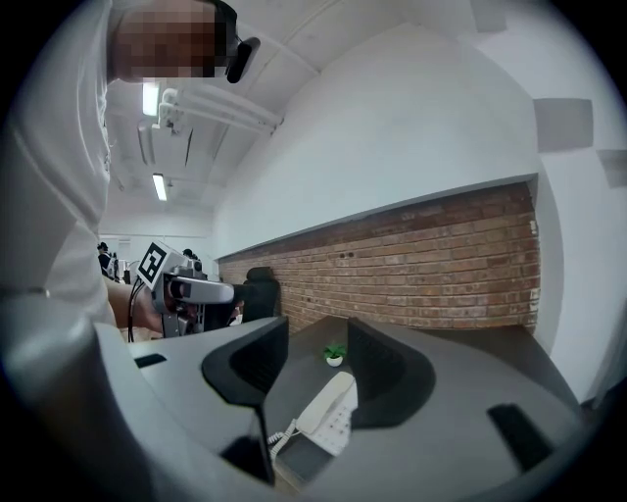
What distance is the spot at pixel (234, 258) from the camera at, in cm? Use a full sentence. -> The estimated depth of the spot at pixel (234, 258) from the camera is 274.1 cm.
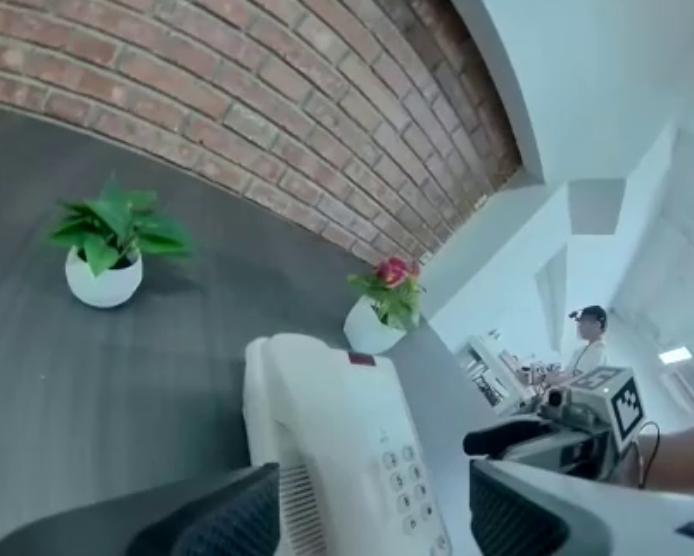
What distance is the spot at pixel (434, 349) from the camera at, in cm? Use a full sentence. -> The estimated depth of the spot at pixel (434, 349) from the camera is 66.0 cm.
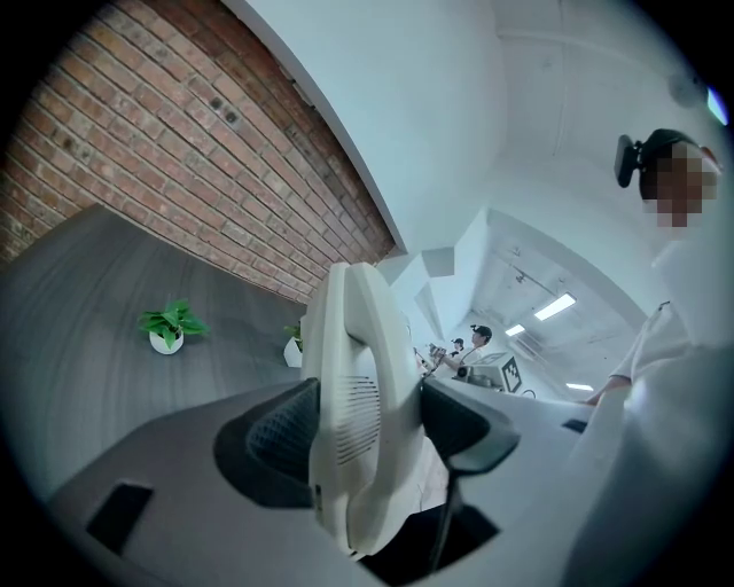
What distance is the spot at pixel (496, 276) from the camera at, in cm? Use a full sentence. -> The estimated depth of the spot at pixel (496, 276) from the camera is 317.2 cm.
